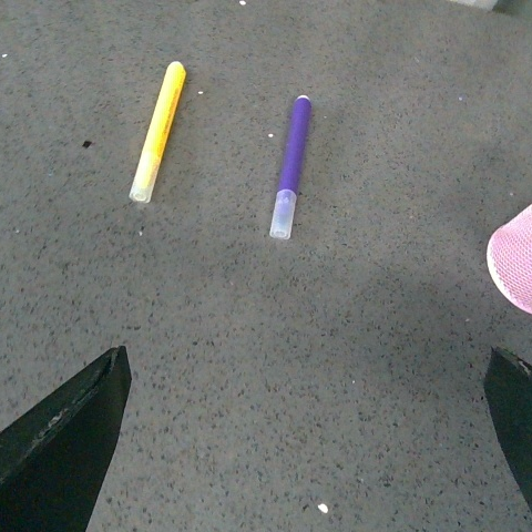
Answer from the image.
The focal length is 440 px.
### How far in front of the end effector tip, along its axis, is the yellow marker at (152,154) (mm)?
256 mm.

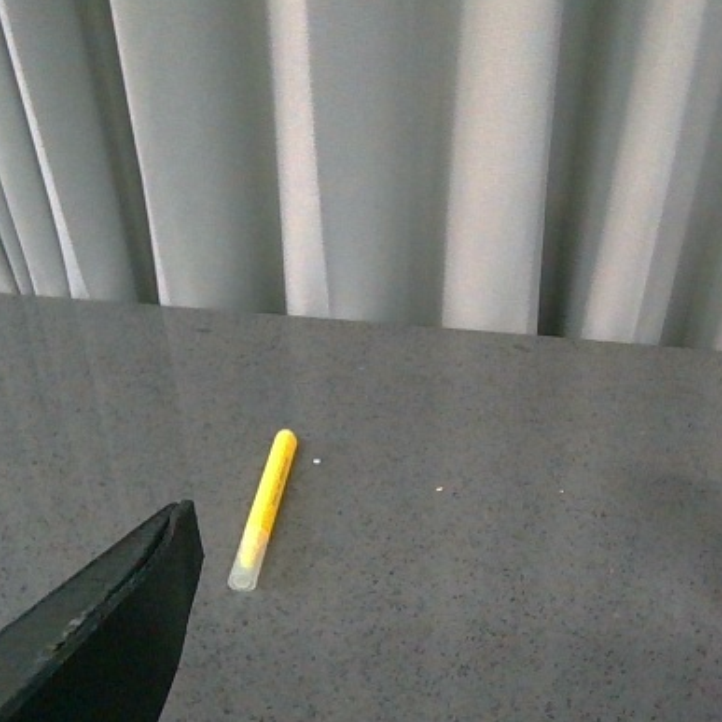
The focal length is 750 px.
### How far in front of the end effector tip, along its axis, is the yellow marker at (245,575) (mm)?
226 mm.

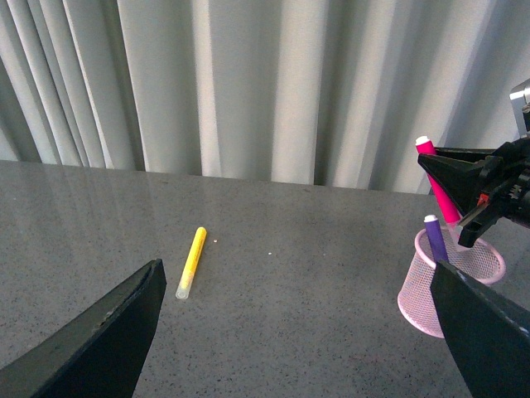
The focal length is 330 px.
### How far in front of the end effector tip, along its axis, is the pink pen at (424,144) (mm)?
223 mm.

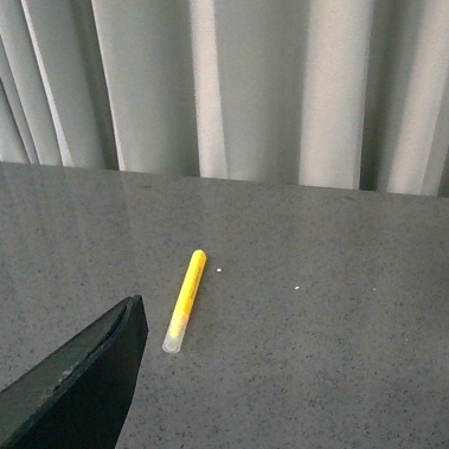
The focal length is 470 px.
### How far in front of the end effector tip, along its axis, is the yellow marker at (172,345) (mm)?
222 mm.

